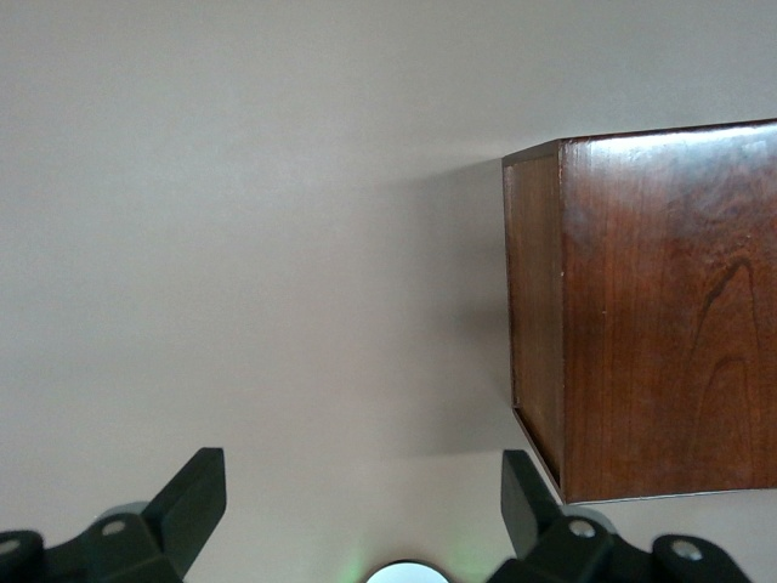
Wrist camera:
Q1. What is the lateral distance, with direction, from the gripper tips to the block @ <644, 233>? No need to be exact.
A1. 23 centimeters to the right to line up with the block @ <644, 233>.

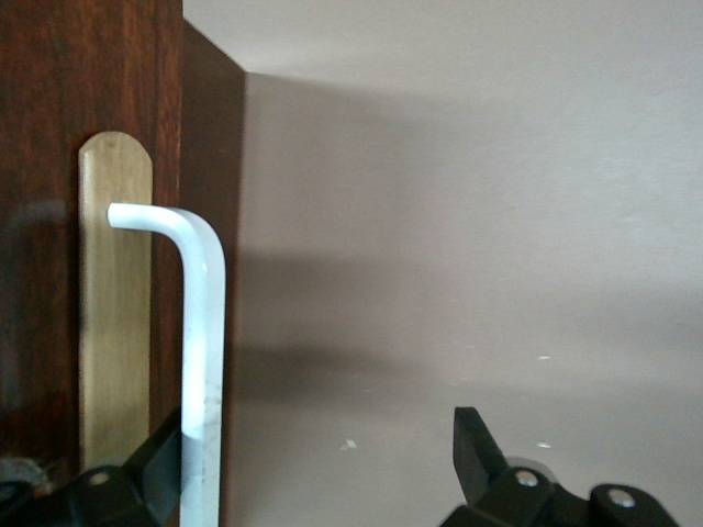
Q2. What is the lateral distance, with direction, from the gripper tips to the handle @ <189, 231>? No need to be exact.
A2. 4 centimeters to the left to line up with the handle @ <189, 231>.

